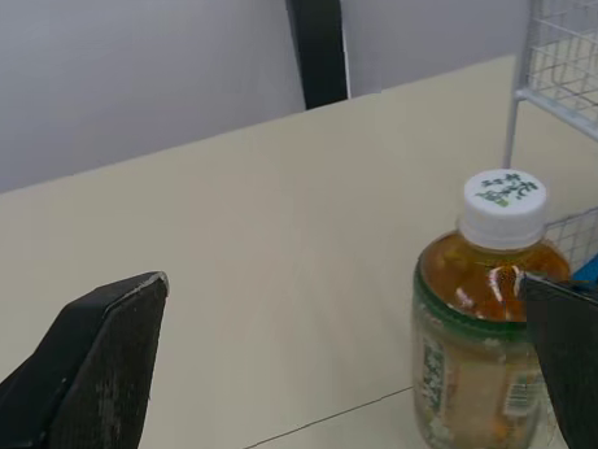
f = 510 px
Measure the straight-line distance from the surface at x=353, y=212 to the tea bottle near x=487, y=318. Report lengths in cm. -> 26.1 centimeters.
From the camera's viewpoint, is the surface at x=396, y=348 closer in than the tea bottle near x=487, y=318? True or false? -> False.
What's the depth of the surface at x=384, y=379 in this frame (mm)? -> 307 millimeters.
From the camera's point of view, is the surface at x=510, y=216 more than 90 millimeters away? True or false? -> True.
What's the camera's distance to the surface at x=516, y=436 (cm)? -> 23.5 centimeters.
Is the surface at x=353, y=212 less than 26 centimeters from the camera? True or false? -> False.
